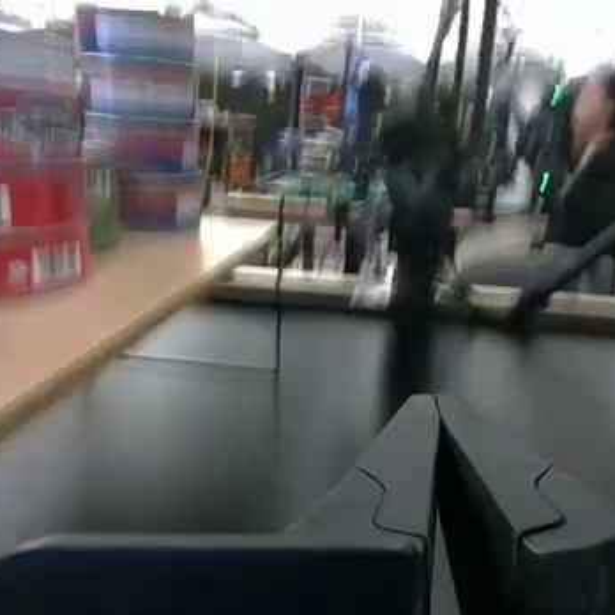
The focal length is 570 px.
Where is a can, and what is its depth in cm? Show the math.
Location: (23, 262)
Edges: (13, 231), (19, 294)
Size in pixels = √((19 − 13)² + (294 − 231)²) = 63 px
Physical size ≈ 3.1 cm
Depth = focal length × physical size ÷ size in pixels = 570 × 3.1 ÷ 63 = 28.0 cm
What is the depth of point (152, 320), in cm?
27.0
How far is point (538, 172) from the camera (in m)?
2.217
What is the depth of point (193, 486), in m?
0.390
